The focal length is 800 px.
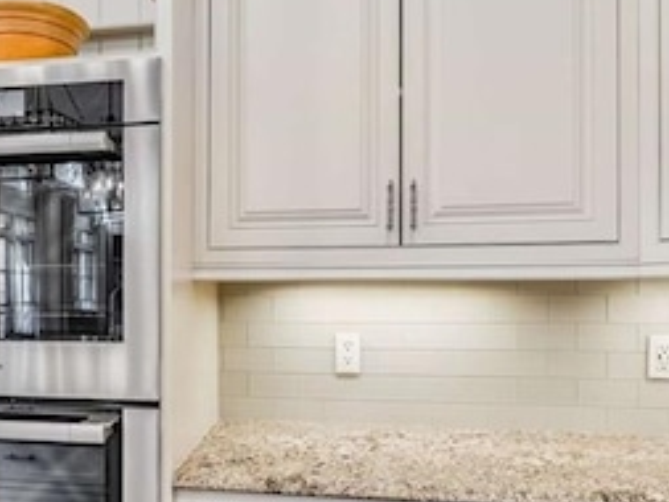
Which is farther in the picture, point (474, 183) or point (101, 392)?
point (474, 183)

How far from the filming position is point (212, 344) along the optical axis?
2.10 m

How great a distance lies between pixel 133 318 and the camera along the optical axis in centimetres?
157

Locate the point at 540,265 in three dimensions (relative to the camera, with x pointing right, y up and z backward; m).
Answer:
(0.43, -0.04, -1.85)

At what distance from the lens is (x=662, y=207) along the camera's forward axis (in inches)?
72.2

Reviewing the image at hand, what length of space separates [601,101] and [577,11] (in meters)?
0.20

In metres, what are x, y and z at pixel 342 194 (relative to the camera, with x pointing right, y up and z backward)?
(0.01, 0.12, -1.85)

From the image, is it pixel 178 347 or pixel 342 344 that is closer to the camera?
pixel 178 347

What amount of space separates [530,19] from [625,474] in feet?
3.17

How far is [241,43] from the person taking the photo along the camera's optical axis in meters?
1.87

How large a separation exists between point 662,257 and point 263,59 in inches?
37.4

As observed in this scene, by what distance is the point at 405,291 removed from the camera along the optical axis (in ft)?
7.11

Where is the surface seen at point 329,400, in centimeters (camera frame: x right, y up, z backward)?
(-2, -40, -216)

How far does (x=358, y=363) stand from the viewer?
2161 millimetres

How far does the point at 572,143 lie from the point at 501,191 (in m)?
0.17

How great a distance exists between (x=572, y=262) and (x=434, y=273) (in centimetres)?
28

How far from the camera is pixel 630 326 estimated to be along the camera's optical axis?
216 centimetres

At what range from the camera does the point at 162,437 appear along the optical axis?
5.12 feet

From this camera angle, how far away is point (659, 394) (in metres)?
2.14

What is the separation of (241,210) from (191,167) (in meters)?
0.15

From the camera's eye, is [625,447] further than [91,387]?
Yes
